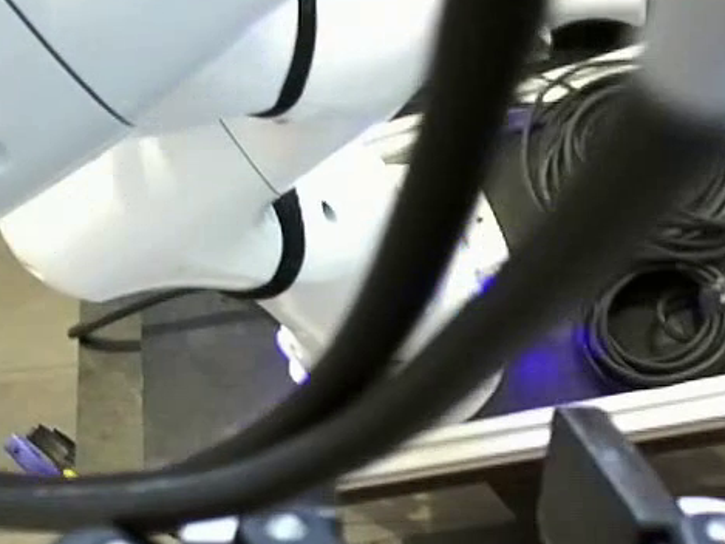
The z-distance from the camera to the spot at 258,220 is 0.56 meters.
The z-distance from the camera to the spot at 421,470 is 0.75 meters.
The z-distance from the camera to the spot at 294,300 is 0.63 meters.
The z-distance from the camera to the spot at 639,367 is 0.73 meters.
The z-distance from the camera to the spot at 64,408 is 1.87 meters.
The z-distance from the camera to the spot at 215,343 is 0.91 meters.
